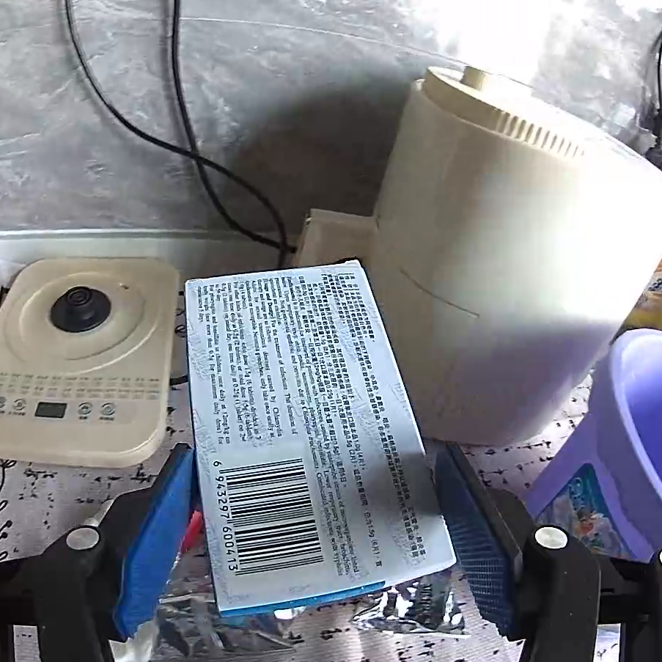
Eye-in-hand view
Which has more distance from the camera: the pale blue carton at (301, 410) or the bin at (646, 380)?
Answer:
bin
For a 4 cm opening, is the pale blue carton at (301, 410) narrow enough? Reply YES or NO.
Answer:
NO
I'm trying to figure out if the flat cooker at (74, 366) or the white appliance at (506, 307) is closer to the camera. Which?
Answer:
white appliance
